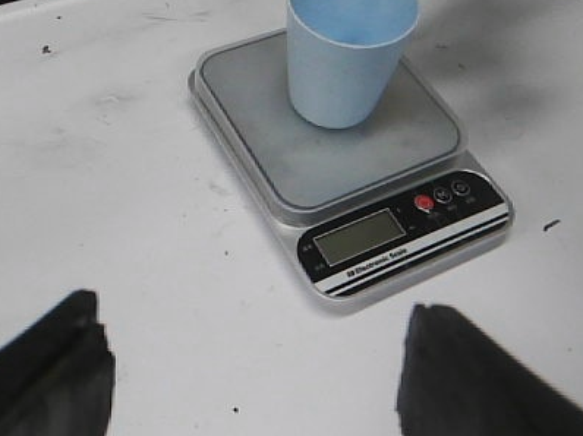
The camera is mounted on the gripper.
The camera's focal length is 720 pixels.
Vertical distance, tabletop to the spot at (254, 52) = 3.9 cm.
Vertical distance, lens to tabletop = 37.9 cm.
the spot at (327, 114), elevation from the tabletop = 5.5 cm.
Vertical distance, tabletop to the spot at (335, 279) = 2.2 cm.
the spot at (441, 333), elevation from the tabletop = 28.5 cm.
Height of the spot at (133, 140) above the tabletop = 0.0 cm.
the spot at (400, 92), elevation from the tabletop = 3.7 cm.
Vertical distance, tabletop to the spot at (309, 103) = 5.8 cm.
